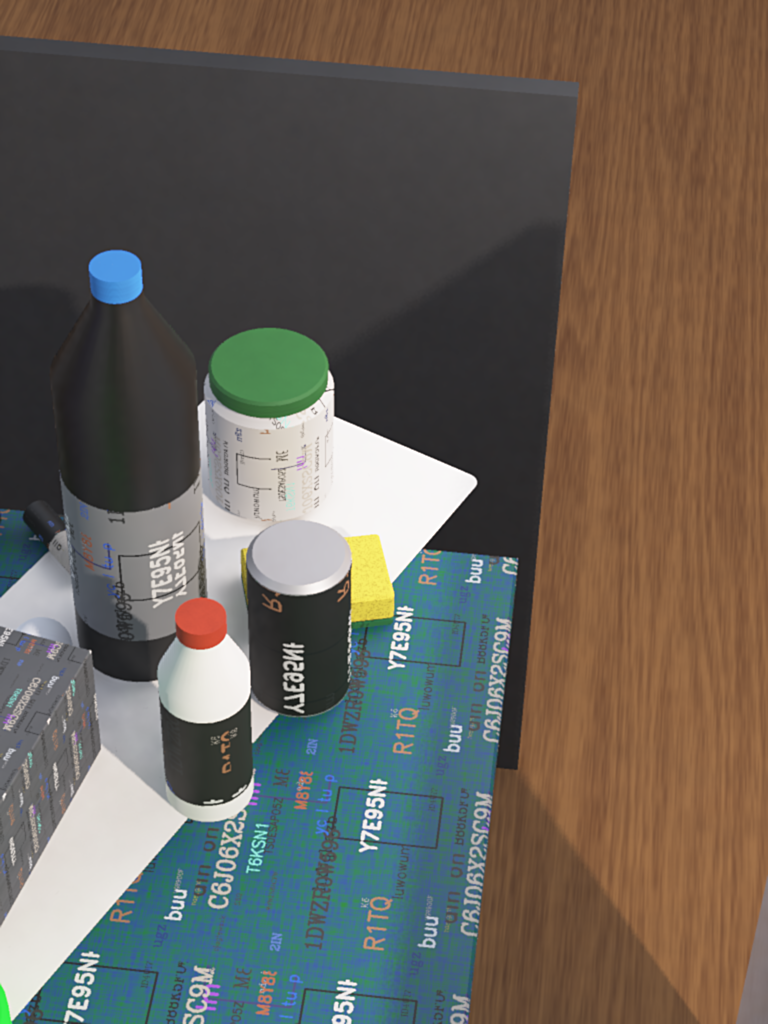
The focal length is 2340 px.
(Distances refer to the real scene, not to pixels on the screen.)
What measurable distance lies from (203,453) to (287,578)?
0.283m

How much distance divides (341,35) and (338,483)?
172.3cm

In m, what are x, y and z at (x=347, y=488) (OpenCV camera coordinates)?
(-0.026, -0.017, 1.676)

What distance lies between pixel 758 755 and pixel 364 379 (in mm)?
634

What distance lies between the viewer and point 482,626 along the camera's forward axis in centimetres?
158.1

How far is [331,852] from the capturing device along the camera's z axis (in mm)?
1440

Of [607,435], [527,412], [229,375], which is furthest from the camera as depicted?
[607,435]

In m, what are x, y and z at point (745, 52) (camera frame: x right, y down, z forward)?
(0.505, -0.642, 3.263)

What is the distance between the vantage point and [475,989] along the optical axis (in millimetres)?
2132

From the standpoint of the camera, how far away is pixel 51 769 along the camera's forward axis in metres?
1.413

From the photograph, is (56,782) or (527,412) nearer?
(56,782)

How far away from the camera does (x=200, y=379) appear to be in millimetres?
2013

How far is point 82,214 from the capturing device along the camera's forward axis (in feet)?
6.247

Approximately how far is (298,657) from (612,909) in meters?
0.824

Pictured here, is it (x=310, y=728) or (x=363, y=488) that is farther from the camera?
(x=363, y=488)

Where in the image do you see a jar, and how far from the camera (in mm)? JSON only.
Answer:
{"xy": [269, 424], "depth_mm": 1581}

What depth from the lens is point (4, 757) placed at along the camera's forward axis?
136.8 centimetres

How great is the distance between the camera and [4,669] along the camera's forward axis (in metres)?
1.418
